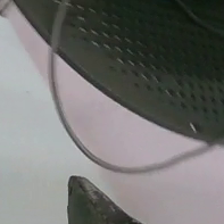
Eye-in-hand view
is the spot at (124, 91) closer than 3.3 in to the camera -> no
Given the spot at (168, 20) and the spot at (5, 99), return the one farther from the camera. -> spot at (5, 99)
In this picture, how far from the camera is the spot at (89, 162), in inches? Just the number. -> 32.2
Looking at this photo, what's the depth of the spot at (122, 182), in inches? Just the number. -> 33.6
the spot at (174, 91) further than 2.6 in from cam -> yes
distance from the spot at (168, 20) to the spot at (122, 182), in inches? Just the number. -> 27.3
